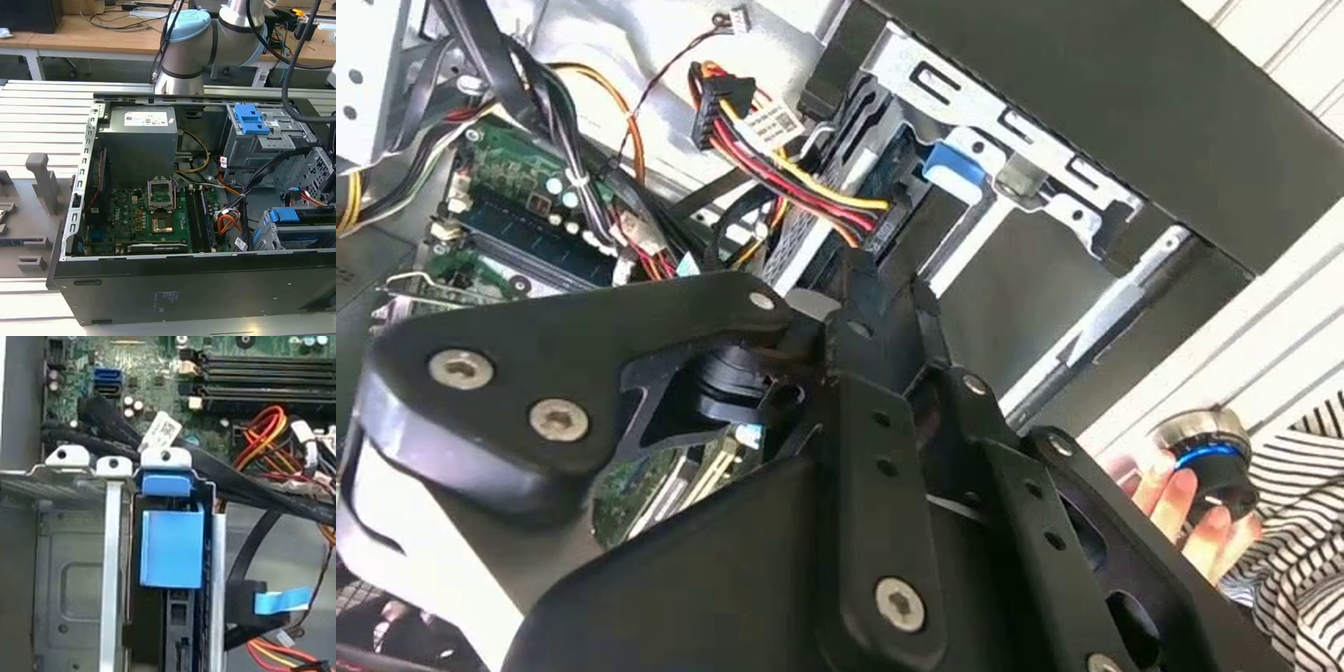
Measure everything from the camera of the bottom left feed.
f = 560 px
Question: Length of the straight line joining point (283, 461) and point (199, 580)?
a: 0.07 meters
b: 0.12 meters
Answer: b

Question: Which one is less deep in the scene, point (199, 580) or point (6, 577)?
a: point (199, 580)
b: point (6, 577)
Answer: a

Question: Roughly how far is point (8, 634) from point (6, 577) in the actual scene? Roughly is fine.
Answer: 0.03 meters

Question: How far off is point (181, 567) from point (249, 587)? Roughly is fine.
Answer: 0.03 meters

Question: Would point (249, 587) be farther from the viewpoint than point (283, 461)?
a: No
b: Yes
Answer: a

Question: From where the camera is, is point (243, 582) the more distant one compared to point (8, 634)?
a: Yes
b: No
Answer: b

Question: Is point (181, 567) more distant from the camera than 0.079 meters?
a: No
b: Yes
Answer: b

